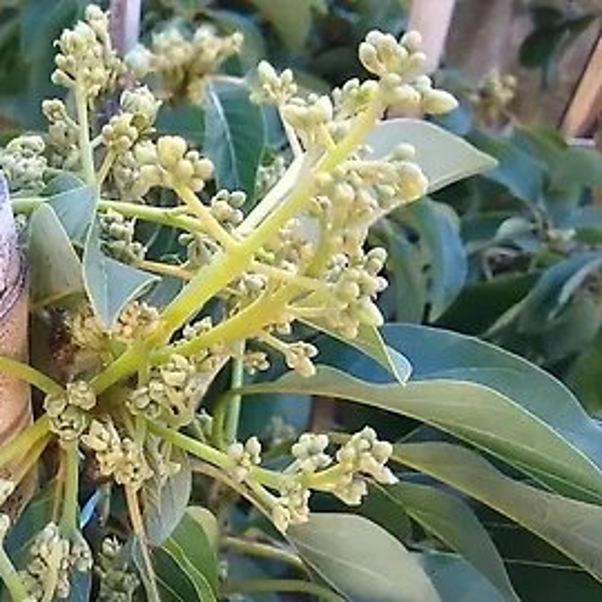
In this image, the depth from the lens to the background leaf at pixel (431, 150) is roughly 43.3 cm.
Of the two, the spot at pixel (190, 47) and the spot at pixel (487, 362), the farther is the spot at pixel (190, 47).
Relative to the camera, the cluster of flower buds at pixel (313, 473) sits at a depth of 36.7 cm.
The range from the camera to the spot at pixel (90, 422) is 38.3 cm.
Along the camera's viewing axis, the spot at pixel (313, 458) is 36.8 cm out.
